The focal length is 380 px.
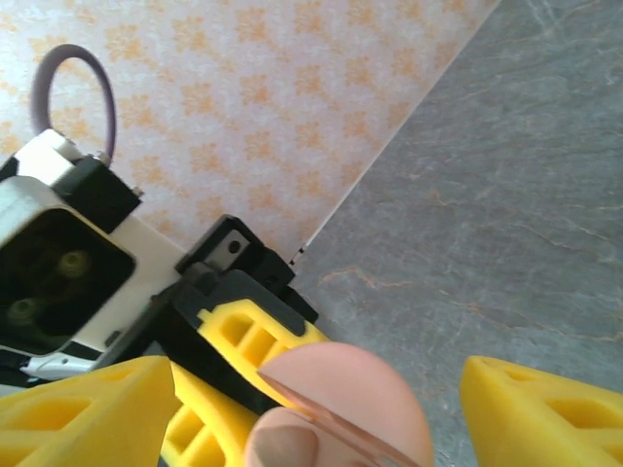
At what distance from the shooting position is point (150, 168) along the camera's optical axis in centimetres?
62.2

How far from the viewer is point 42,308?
11.0 centimetres

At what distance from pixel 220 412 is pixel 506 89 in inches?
21.84

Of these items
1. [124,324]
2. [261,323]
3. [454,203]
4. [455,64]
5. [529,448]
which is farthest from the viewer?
[455,64]

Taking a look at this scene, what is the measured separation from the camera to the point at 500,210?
427mm

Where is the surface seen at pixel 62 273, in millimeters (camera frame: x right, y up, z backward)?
(-74, -13, -110)

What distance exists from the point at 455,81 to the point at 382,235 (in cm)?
28.6

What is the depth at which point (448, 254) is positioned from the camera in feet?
1.476

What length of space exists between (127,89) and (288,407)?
0.604 m

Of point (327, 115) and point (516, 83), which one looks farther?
point (327, 115)

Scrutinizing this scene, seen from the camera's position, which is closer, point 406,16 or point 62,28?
point 62,28

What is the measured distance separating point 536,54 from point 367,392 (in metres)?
0.578

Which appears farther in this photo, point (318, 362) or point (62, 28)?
point (62, 28)

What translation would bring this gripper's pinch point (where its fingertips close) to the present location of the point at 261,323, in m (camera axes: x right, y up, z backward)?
(-0.018, 0.005, -0.030)

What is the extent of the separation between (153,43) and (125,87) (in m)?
0.077

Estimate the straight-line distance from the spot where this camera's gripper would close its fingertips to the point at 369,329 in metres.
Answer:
0.406

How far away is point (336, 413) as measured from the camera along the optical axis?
0.261 feet

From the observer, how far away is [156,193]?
0.640 m

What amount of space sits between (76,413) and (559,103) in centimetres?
52.7

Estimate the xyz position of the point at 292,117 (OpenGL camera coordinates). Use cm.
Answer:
(-4.0, 20.0, -67.1)

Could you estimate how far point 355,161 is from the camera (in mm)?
749

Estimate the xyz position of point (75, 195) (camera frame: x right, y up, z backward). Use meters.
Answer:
(-0.073, 0.011, -0.115)

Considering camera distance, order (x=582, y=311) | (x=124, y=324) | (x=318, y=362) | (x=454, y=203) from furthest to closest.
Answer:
(x=454, y=203) > (x=582, y=311) > (x=124, y=324) > (x=318, y=362)

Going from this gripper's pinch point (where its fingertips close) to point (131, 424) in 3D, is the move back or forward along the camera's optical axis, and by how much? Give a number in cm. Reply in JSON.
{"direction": "back", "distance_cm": 2.0}

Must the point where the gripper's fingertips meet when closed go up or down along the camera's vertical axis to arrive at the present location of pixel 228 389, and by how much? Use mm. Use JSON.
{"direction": "down", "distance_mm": 30}

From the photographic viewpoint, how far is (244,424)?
4.37 inches

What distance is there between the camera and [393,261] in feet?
1.679
